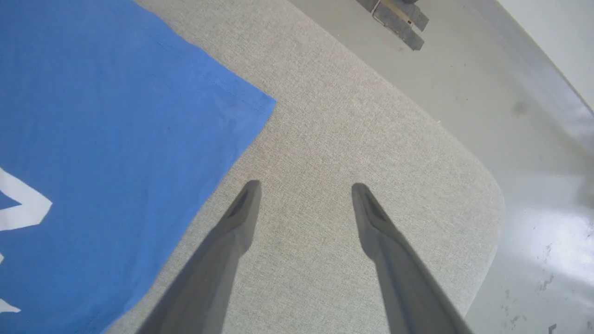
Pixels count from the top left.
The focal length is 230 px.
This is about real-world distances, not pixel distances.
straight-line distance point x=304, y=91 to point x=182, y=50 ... 0.12 m
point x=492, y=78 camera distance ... 0.78 m
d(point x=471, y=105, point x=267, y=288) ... 0.88 m
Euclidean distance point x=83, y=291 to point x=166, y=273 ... 0.07 m
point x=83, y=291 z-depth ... 0.19 m
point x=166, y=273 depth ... 0.20 m
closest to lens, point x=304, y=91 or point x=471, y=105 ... Point x=304, y=91
